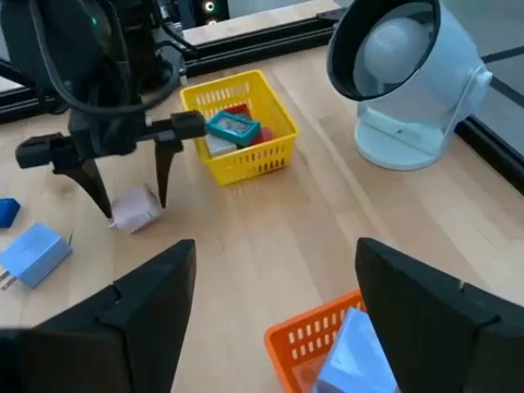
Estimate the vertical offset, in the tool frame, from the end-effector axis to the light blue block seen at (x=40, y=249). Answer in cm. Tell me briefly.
Move 12.3 centimetres down.
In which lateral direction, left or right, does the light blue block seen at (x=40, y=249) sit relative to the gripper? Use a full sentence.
With respect to the fingers, the light blue block seen at (x=40, y=249) is located on the left.
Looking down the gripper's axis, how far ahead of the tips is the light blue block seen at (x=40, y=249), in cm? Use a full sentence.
The gripper's remaining advance to be level with the light blue block seen at (x=40, y=249) is 21.9 centimetres.
